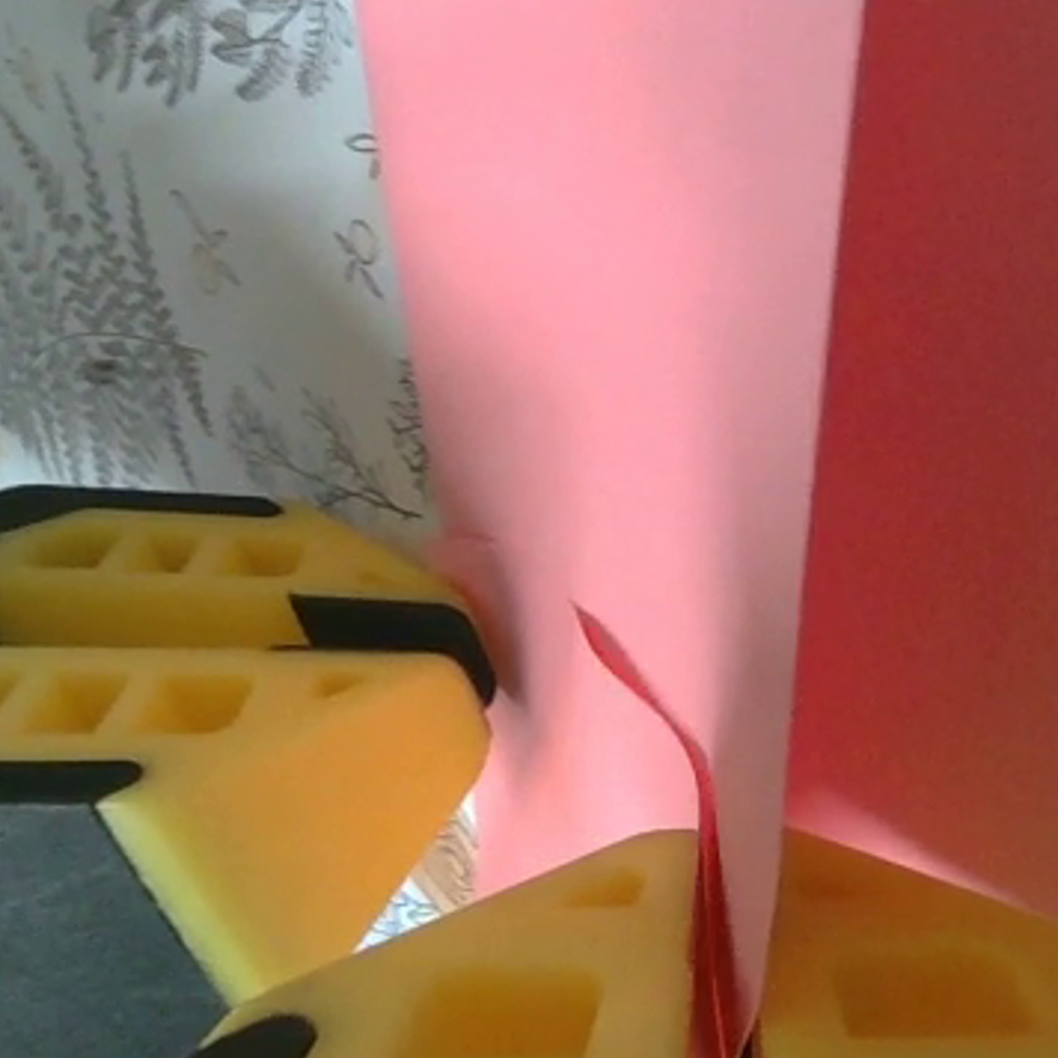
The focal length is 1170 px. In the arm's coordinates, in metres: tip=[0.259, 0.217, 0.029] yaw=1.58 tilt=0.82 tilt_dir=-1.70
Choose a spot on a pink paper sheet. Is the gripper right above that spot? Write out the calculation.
Pink paper sheet: at (934, 260)
Where the gripper would land: (867, 777)
Error right in the image ≈ 0.012 m
Error up in the image ≈ 0.051 m
Image right, in the arm's axes = (cos(yaw), sin(yaw)) = (cos(1.58), sin(1.58)) = (-0.009, 1.000)
Image up, in the arm's axes = (-sin(yaw), cos(yaw)) = (-1.000, -0.009)
Move = error right * image right + error up * image up = 0.012 * (-0.009, 1.000) + 0.051 * (-1.000, -0.009) = (-0.051, 0.012) m
Goal = tip + move = (0.259, 0.217) + (-0.051, 0.012) = (0.208, 0.229) m
Length of the move = sqrt((-0.051)^2 + 0.012^2) = 0.052 m
Lined up (within 0.02 m)? 0.052 >= 0.02, so no
